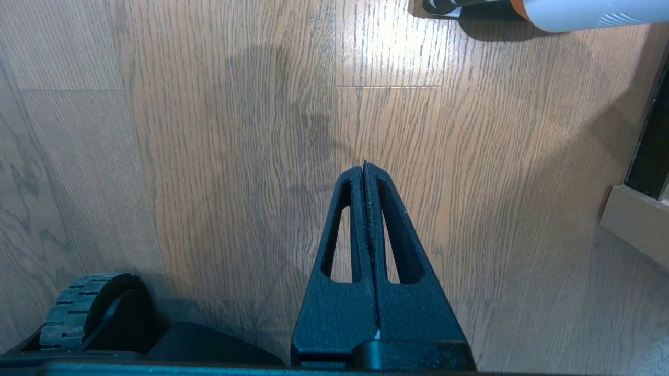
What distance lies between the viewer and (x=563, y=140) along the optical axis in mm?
426

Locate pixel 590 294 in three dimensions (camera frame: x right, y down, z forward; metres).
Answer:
(0.403, 0.168, 0.514)

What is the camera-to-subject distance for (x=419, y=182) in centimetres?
44.1

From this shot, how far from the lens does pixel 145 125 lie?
415 mm

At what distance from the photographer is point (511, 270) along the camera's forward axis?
0.493 metres

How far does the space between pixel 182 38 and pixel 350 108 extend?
0.207m

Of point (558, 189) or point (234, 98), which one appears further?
point (558, 189)

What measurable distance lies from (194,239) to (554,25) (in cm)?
47.3

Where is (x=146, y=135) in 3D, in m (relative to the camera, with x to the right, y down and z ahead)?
(-0.235, -0.065, 0.419)

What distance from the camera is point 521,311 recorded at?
0.523 meters

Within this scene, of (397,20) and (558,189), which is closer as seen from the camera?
(397,20)

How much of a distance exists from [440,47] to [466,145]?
12.4 centimetres

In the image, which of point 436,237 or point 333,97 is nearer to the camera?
point 333,97

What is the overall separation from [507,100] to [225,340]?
523 mm

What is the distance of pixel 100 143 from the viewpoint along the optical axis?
42.3cm

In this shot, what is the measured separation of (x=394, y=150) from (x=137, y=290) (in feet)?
1.341

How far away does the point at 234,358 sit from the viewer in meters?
0.489

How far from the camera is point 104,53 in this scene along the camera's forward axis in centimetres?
38.6

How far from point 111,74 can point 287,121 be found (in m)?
0.213

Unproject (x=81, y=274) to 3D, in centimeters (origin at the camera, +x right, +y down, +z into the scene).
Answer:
(-37.4, 13.0, 49.3)

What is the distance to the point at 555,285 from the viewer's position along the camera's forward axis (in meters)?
0.507
